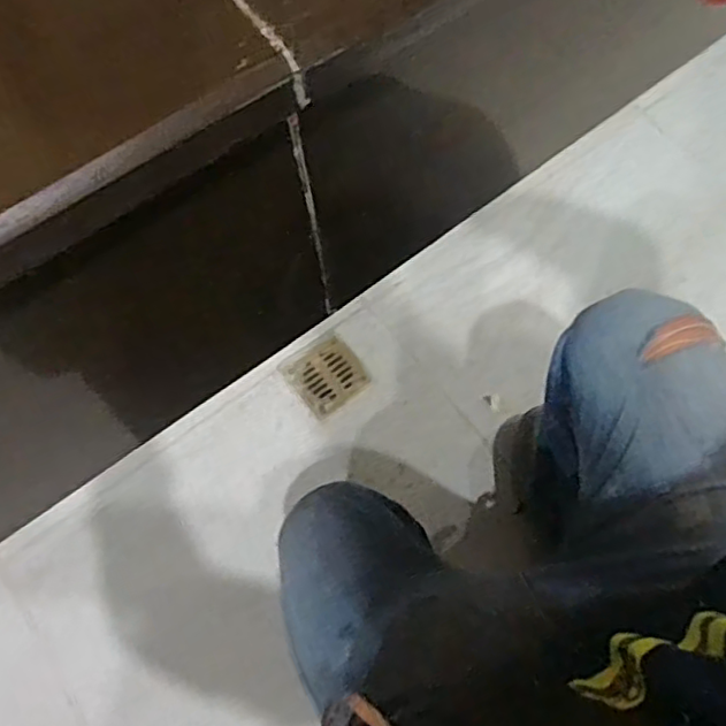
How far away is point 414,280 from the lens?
3.519 ft

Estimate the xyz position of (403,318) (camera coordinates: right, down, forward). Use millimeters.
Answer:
(64, -70, 1061)

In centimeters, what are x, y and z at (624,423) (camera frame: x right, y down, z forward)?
(19.3, 4.5, 50.2)

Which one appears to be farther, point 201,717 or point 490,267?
point 490,267

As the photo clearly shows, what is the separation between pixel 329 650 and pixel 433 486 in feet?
1.180

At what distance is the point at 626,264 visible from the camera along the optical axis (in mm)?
1114

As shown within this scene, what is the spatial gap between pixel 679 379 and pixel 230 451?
662 millimetres

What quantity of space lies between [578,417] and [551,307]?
519 mm

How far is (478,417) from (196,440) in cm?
40.1

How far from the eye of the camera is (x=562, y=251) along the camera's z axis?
1.062 m

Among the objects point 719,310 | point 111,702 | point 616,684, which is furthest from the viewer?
point 719,310

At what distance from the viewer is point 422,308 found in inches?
41.82

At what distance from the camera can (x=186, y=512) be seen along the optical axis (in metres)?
0.966

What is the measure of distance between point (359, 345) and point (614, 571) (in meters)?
0.589

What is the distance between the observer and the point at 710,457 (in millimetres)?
486

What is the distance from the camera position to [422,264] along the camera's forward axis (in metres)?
1.073

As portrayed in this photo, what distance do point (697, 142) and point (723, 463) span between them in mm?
853

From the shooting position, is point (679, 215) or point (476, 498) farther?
point (679, 215)

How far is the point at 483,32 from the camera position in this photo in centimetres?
57.4

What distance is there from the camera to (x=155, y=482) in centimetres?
97.3

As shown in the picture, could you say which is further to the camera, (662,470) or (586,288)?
(586,288)

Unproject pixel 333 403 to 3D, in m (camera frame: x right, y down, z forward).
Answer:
(-0.042, 0.058, 1.018)

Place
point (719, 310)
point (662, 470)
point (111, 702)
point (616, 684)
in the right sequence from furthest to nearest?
point (719, 310), point (111, 702), point (662, 470), point (616, 684)
